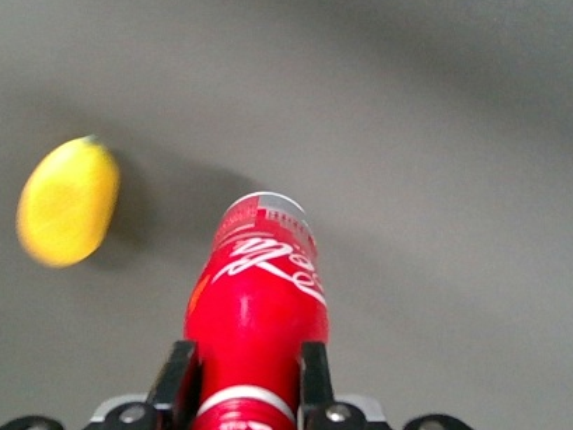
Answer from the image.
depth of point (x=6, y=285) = 379mm.
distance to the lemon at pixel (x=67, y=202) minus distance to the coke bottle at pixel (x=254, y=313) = 164mm.
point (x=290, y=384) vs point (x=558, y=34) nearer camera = Point (x=290, y=384).
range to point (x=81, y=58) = 340mm.
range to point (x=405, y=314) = 387mm.
